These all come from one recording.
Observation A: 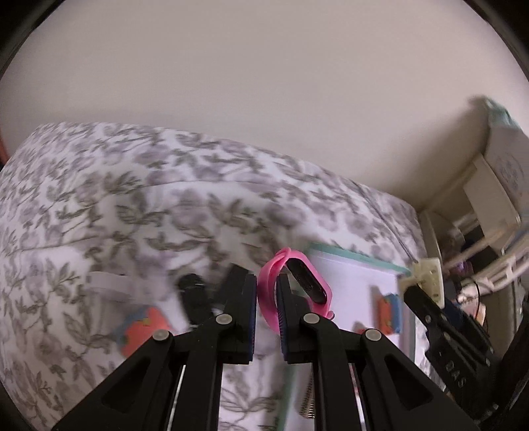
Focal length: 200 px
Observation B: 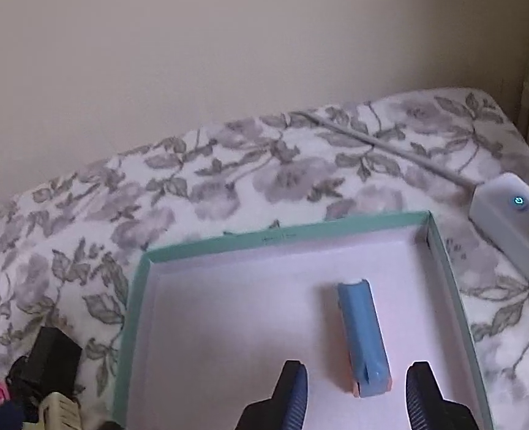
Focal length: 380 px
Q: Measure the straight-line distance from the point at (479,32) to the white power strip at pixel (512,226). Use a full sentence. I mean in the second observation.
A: The segment joining the point at (479,32) and the white power strip at pixel (512,226) has a length of 30.0 centimetres.
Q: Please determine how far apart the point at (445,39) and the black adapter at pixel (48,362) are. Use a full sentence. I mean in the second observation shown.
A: The direct distance between the point at (445,39) and the black adapter at pixel (48,362) works out to 52.8 centimetres.
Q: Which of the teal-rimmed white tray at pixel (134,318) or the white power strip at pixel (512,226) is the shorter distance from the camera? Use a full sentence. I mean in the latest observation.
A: Of the teal-rimmed white tray at pixel (134,318) and the white power strip at pixel (512,226), the one in front from the camera's view is the white power strip.
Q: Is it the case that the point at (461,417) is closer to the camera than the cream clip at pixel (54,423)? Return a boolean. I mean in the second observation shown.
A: True
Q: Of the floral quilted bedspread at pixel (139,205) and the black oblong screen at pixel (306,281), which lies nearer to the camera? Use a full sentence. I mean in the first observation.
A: Between the floral quilted bedspread at pixel (139,205) and the black oblong screen at pixel (306,281), the one that comes first in depth is the black oblong screen.
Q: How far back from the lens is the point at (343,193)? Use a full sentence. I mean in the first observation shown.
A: The point at (343,193) has a depth from the camera of 39.8 centimetres.
